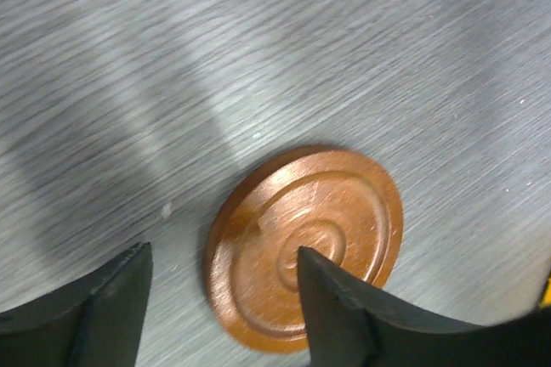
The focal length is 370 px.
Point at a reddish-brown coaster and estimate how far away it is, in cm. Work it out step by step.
Location: (318, 201)
Edges: (215, 311), (386, 172)
Size in the image = sqrt((386 - 215)^2 + (311 - 172)^2) = 220 px
Actual size: about 10.4 cm
Depth = focal length * actual size / size in the image = 370 * 10.4 / 220 = 17.5 cm
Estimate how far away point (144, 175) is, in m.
0.142
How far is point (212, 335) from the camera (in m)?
0.185
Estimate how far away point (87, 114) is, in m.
0.126
